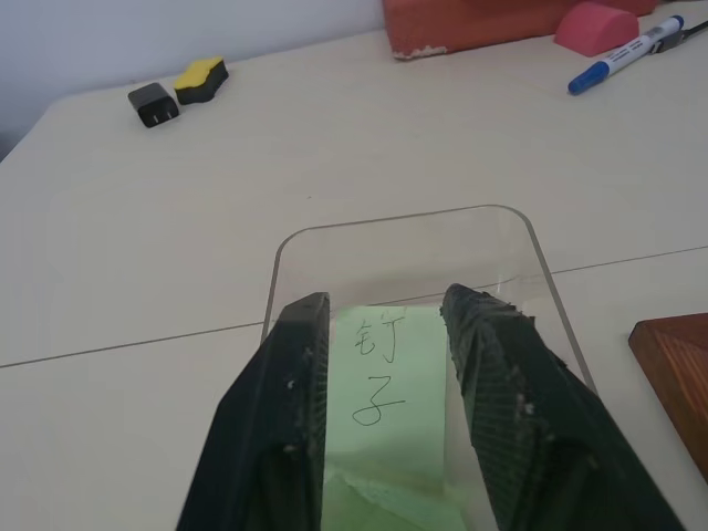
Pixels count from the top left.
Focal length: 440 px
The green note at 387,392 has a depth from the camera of 16.6 cm.
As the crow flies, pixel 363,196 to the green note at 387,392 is 15.8 cm.
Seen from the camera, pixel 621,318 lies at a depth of 18.7 cm.
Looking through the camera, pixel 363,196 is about 29.2 cm away.
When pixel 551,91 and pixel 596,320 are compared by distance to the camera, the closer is pixel 596,320.
